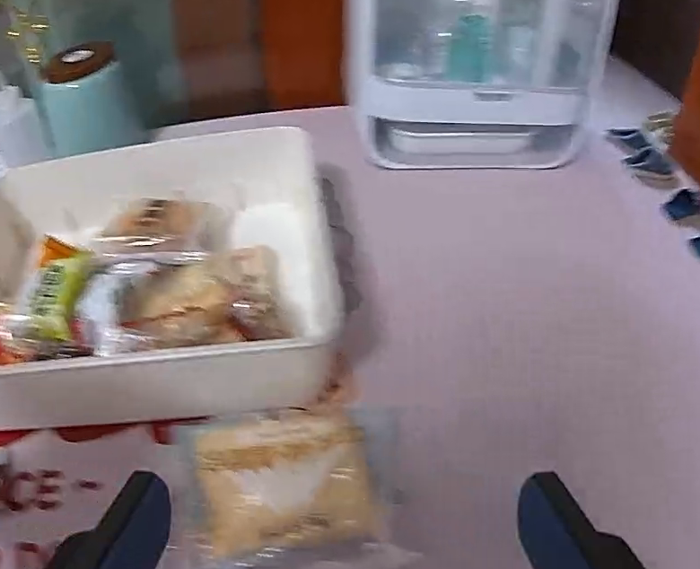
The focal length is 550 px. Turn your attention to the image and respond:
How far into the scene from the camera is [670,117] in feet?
7.236

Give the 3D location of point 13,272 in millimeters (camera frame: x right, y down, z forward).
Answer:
(-325, -18, 461)

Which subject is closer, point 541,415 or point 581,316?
point 541,415

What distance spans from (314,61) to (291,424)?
48.4 cm

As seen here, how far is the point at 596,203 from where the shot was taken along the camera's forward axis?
0.559 meters

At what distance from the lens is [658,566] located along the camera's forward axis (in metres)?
0.294

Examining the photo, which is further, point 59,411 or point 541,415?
point 541,415

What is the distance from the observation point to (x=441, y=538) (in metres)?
0.317

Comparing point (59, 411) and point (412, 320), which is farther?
point (412, 320)

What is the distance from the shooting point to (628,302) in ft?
1.506

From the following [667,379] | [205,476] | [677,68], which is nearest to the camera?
[205,476]

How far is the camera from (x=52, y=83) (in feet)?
1.649

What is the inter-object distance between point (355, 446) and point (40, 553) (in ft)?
0.751

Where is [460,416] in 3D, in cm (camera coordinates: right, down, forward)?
(8.0, 9.4, 37.9)

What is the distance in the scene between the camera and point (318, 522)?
0.935 ft

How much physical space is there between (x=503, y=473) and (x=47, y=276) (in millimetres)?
370

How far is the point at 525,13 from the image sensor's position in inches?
18.62

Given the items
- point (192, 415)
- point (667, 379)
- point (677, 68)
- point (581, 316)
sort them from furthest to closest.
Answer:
point (677, 68)
point (581, 316)
point (667, 379)
point (192, 415)

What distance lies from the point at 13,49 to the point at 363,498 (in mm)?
665

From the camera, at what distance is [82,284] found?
384 mm

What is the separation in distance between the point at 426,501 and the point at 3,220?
454 millimetres

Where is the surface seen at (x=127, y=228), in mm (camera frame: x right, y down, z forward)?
(-185, -49, 432)

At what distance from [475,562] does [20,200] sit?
0.508 meters
